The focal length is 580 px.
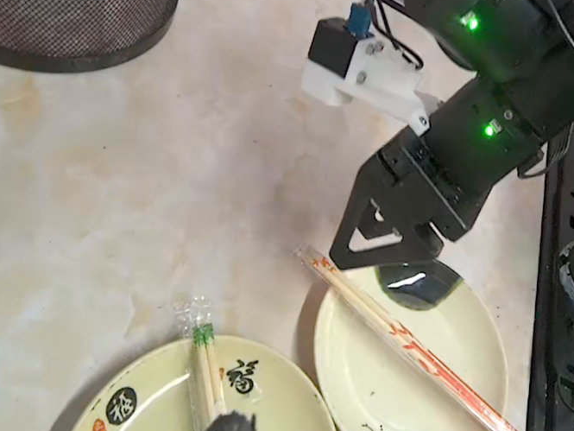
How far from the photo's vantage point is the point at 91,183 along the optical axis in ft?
1.464

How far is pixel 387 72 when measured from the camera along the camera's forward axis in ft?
1.135

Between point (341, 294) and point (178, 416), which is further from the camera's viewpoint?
point (341, 294)

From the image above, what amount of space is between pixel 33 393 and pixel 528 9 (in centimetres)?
32.8

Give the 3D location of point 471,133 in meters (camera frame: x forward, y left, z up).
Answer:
(0.313, -0.105, 0.043)

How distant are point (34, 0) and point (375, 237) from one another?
27.6cm

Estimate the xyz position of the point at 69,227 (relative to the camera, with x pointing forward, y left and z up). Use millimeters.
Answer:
(427, 136, -3)

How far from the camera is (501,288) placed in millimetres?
491

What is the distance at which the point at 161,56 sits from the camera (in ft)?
1.708

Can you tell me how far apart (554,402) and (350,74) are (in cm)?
29.4

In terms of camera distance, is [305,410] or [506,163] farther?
[305,410]

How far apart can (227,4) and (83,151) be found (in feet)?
0.685

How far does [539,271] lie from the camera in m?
0.510

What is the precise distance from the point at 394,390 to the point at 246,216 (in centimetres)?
16.1

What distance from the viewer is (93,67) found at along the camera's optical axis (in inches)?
19.09

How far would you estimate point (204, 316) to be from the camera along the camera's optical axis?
0.419 meters

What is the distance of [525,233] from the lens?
0.531 meters

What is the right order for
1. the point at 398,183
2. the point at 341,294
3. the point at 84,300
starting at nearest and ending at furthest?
the point at 398,183 → the point at 84,300 → the point at 341,294

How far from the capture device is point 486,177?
31.8 centimetres

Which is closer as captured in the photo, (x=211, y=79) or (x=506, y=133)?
(x=506, y=133)

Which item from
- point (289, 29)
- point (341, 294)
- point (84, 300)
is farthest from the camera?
point (289, 29)

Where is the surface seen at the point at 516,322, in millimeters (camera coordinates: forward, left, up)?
(478, -195, -85)

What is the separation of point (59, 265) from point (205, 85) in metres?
0.182
